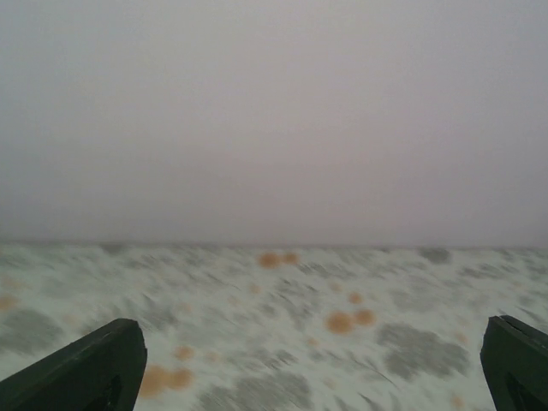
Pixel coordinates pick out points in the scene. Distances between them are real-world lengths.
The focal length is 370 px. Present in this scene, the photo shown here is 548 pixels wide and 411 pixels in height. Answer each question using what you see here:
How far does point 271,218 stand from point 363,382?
0.300m

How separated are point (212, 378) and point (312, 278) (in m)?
0.221

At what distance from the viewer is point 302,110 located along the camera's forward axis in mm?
507

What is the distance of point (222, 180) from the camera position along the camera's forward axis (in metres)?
0.610

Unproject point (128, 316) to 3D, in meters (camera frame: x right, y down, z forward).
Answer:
(-0.232, 0.178, 0.609)

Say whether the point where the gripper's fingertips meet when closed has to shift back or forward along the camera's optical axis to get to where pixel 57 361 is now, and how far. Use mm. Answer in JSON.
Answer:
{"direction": "back", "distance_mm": 20}

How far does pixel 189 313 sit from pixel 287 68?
0.399 metres

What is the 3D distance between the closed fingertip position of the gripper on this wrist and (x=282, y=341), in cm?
47.5

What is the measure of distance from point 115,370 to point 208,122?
48.4 centimetres

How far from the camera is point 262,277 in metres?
0.640

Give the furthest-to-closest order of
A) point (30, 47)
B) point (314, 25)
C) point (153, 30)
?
1. point (30, 47)
2. point (153, 30)
3. point (314, 25)

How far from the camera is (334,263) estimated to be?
647 millimetres

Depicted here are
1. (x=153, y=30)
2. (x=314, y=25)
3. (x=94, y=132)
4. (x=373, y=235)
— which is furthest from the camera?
(x=373, y=235)

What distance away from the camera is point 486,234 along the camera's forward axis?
608 millimetres

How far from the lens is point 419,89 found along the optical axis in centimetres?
46.2

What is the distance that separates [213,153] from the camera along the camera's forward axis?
578 mm

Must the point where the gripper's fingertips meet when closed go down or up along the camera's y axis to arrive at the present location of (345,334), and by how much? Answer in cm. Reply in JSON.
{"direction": "down", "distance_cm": 15.7}

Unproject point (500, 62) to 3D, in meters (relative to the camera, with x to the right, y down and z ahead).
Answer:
(0.278, -0.176, 0.425)

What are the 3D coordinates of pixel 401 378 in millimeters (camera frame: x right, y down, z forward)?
(170, 232, 473)

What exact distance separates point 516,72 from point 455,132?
10.2 cm

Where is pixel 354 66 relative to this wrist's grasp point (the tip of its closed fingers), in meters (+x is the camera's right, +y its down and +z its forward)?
(0.091, -0.211, 0.364)

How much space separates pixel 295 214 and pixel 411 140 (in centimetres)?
22.9

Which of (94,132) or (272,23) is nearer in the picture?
(272,23)

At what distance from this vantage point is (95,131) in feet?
1.915

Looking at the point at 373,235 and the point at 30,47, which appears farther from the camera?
the point at 373,235

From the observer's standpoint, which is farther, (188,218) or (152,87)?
(188,218)

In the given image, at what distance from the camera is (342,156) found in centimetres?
54.7
